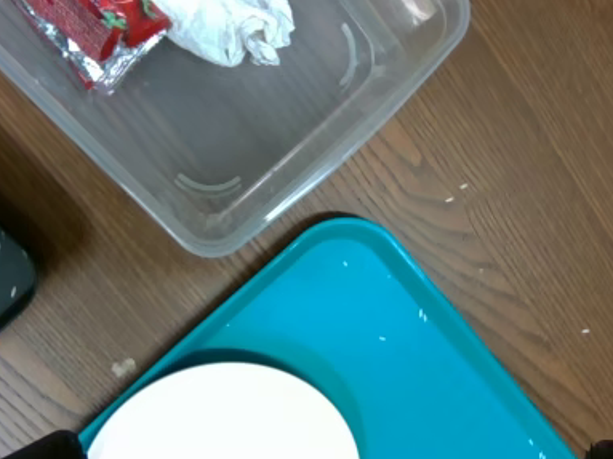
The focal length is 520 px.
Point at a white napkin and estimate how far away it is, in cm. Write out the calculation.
Pixel: (232, 19)
Opposite edges: (173, 27), (293, 27)
Apparent size = 293 - 173 = 120 px
True size ≈ 6.5 cm
Distance = focal length * true size / apparent size = 520 * 6.5 / 120 = 28.2 cm
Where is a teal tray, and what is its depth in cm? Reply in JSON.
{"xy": [343, 317], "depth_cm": 36.5}
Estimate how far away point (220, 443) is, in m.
0.352
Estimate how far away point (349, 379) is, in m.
0.374
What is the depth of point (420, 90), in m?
0.358
